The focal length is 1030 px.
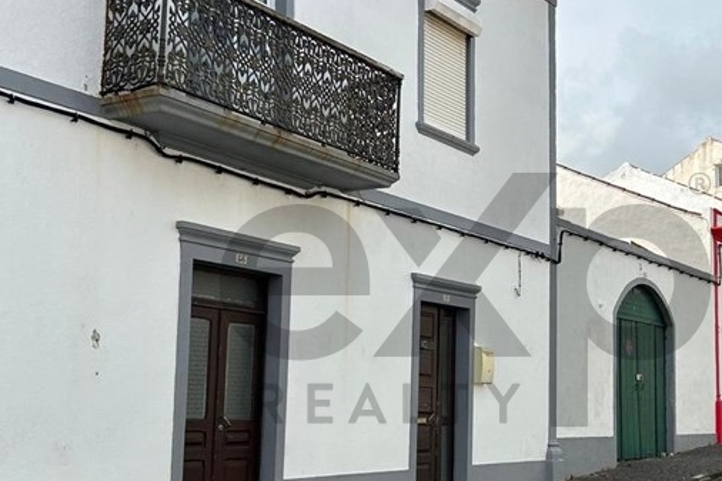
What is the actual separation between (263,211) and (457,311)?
11.7ft

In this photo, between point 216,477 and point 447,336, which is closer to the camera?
point 216,477

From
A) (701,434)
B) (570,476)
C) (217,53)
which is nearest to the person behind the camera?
(217,53)

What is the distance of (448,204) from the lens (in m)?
11.6

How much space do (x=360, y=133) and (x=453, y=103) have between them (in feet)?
9.36

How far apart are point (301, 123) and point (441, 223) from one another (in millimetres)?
3076

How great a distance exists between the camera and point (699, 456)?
53.5 feet

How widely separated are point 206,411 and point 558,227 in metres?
6.46

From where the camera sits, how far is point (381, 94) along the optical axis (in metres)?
9.85

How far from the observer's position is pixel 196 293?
882 cm

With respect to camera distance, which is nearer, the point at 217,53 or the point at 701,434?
the point at 217,53

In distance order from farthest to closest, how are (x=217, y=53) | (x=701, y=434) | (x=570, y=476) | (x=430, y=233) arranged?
(x=701, y=434), (x=570, y=476), (x=430, y=233), (x=217, y=53)

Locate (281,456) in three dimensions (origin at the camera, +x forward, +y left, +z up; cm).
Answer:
(920, 70, -192)

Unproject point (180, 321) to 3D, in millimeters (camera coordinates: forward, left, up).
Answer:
(8342, 1418, -651)

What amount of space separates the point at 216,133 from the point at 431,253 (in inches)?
147

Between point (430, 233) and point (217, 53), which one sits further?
point (430, 233)

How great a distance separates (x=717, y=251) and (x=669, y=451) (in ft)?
13.1

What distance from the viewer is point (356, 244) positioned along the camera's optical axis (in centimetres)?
1019

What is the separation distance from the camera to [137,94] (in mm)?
7580

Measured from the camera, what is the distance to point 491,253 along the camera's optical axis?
12.3 m

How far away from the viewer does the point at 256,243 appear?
9080 mm

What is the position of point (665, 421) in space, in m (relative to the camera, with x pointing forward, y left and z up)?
(16.68, -5.07, -3.02)

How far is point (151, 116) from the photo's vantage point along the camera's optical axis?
25.5 feet
